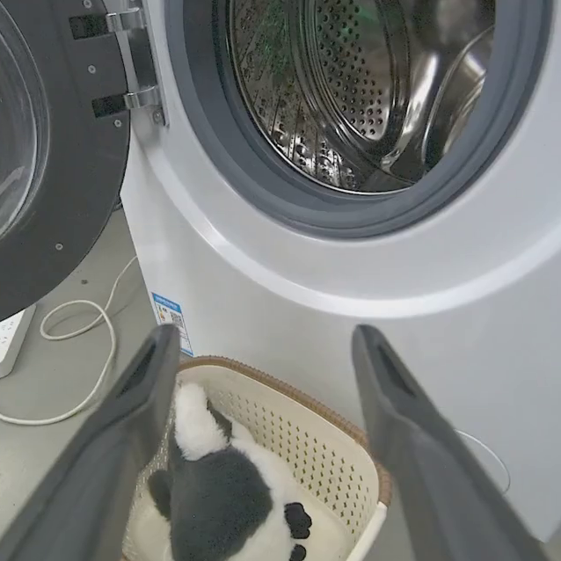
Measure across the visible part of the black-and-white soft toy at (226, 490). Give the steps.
Real size: about 13.9 cm
Edge pixels: (170, 550), (266, 449)
Size in the image = sqrt((266 - 170)^2 + (550 - 449)^2) = 139 px
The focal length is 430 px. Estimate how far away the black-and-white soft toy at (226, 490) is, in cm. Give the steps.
Distance = focal length * real size / size in the image = 430 * 13.9 / 139 = 43.0 cm
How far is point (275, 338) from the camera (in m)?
0.55
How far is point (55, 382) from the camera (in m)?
0.77
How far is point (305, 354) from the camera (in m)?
0.53
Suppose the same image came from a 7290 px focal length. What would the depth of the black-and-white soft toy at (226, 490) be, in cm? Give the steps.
Distance = focal length * real size / size in the image = 7290 * 13.9 / 139 = 729.0 cm
